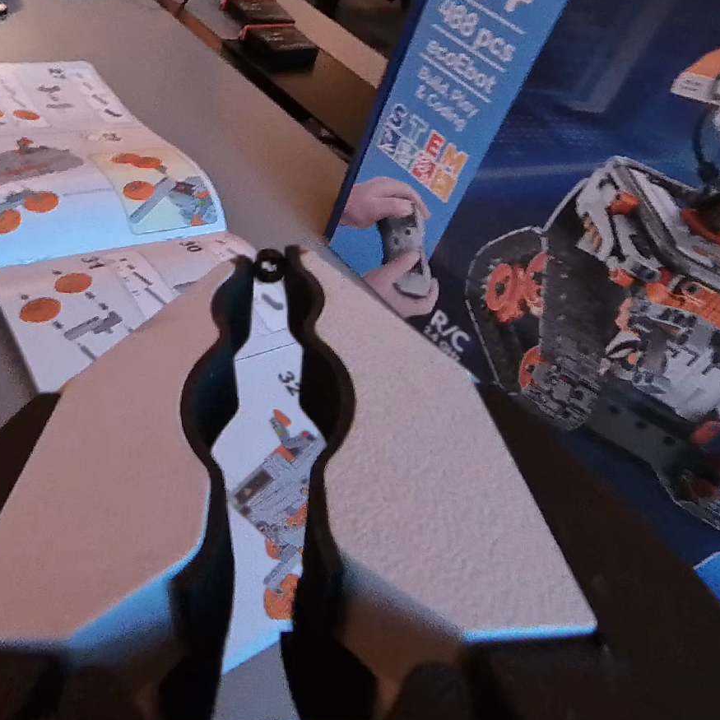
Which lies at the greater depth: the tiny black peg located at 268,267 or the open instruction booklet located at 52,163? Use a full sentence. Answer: Comparing how far the tiny black peg located at 268,267 and the open instruction booklet located at 52,163 are from the camera, the farther is the open instruction booklet.
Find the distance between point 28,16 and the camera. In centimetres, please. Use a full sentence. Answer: In this image, the depth of point 28,16 is roughly 42.8 centimetres.
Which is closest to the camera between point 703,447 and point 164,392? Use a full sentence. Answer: Comparing how far point 703,447 and point 164,392 are from the camera, the nearer is point 164,392.
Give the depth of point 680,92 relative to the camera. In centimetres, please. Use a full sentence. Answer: Point 680,92 has a depth from the camera of 22.3 centimetres.
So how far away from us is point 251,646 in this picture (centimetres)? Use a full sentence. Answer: The picture puts point 251,646 at a depth of 20.3 centimetres.
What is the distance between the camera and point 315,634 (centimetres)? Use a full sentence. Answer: The distance from the camera to point 315,634 is 21.0 centimetres.
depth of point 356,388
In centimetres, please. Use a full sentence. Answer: Relative to the camera, point 356,388 sits at a depth of 9.7 centimetres.
